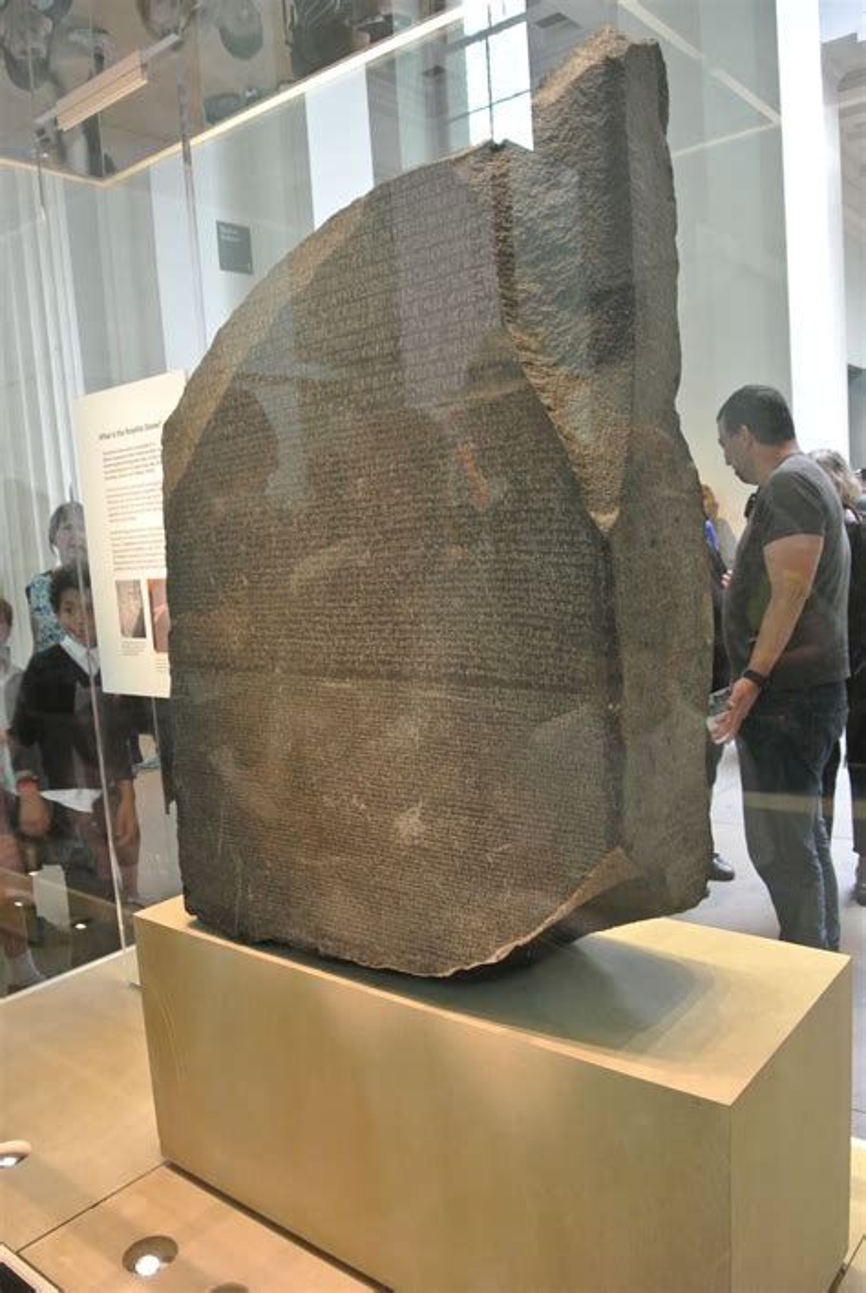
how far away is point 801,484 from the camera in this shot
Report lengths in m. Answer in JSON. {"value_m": 2.58}
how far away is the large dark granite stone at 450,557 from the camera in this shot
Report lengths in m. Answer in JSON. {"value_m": 2.05}
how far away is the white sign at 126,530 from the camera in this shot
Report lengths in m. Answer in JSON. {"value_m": 2.94}
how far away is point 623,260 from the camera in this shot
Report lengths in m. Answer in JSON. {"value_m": 1.98}
